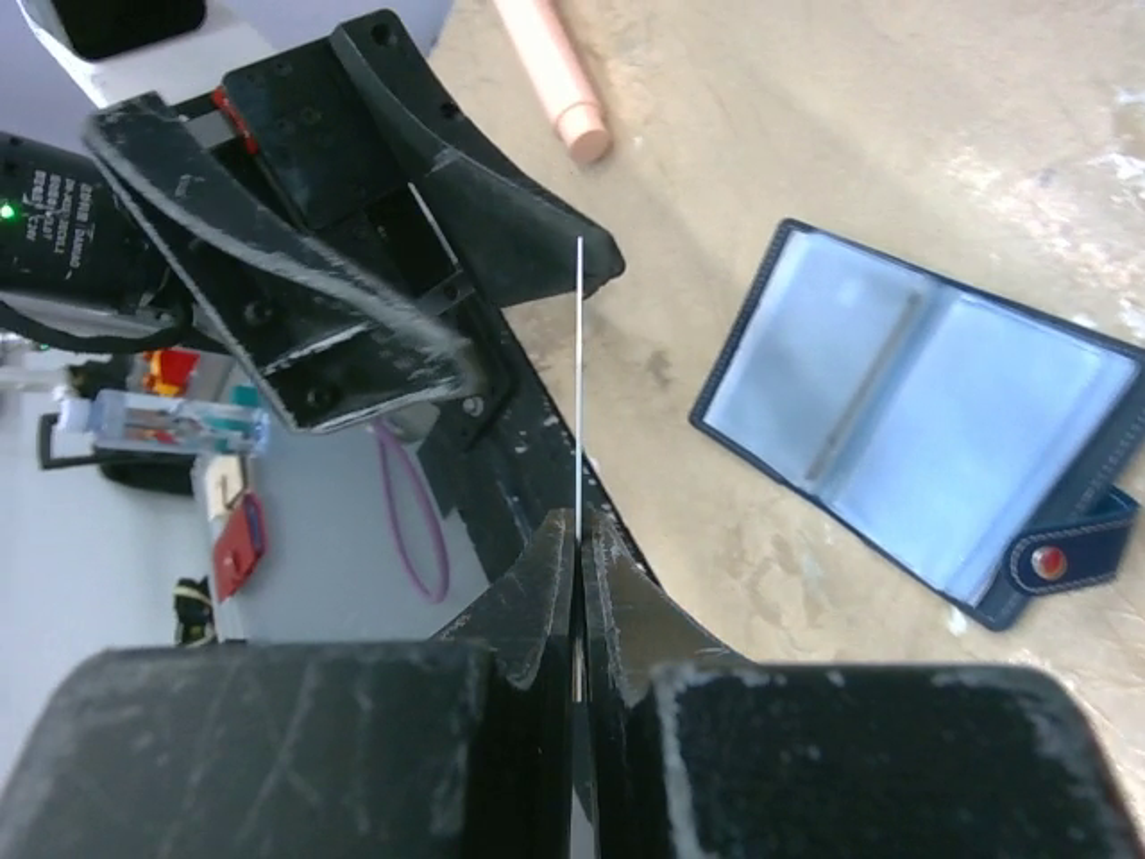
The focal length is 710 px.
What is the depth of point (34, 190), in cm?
23.3
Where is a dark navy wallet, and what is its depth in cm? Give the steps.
Position in the image: (963, 425)
Opposite edges: (881, 551), (979, 290)
Apparent size = sqrt((979 - 881)**2 + (551 - 290)**2) = 279 px
True size ~ 10.1 cm
Depth = focal length * true size / apparent size = 710 * 10.1 / 279 = 25.7 cm
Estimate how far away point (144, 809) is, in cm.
2.9
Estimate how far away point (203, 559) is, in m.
2.62
